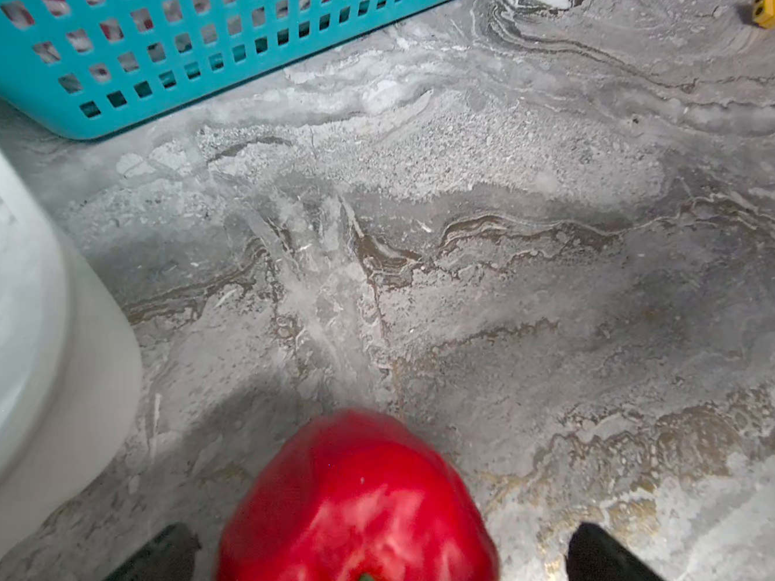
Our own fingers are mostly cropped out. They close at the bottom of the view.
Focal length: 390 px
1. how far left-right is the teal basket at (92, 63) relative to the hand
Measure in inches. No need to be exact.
Left 4 inches
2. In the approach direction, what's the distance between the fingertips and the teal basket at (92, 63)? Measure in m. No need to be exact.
0.10 meters
